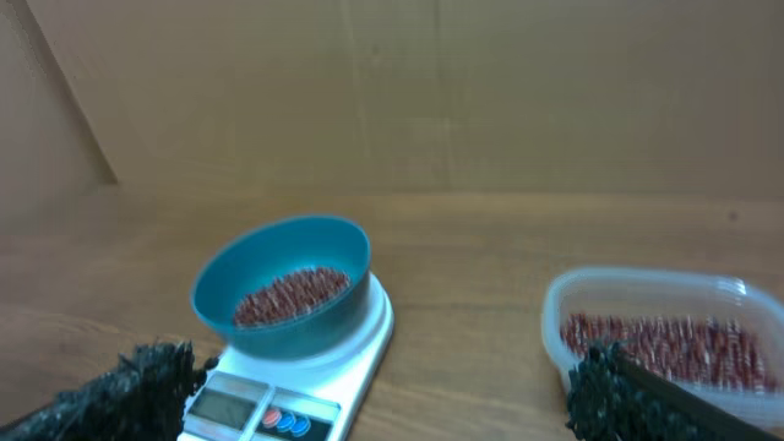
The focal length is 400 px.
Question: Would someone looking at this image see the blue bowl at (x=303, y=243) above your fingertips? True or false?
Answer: true

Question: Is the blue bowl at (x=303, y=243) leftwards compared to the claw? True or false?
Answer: true

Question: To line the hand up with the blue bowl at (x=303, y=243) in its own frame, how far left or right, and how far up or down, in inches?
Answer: left by 3.9in, down by 5.5in

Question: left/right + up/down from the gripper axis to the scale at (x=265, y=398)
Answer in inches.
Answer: left by 4.3in, down by 8.5in

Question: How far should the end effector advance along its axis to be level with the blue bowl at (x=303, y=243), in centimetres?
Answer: 32.5cm

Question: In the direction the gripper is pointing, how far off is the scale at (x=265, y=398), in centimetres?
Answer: 17.7cm

